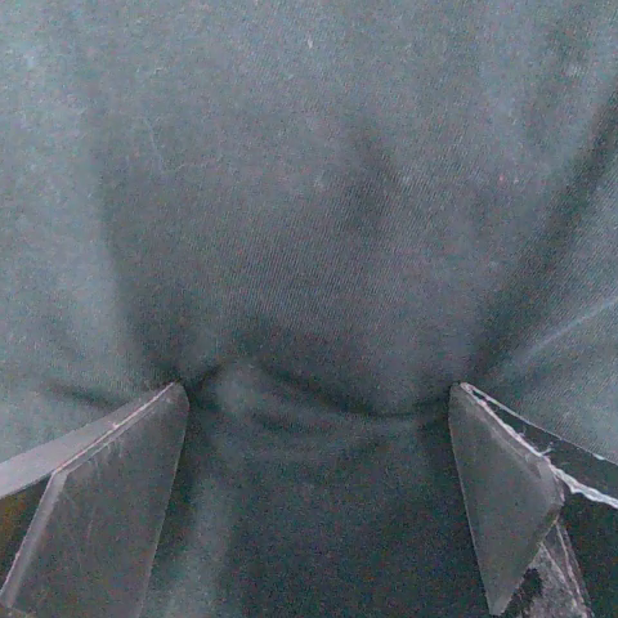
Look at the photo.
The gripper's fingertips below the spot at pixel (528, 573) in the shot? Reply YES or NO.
NO
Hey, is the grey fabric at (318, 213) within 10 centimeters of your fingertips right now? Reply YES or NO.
YES
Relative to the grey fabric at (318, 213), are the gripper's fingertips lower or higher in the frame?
lower
